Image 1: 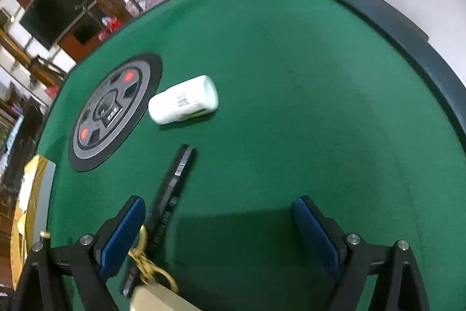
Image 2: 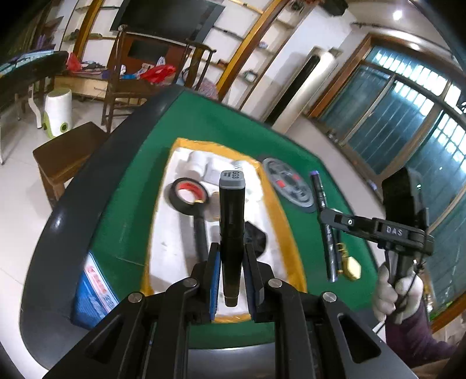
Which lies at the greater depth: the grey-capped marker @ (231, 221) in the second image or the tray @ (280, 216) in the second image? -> the tray
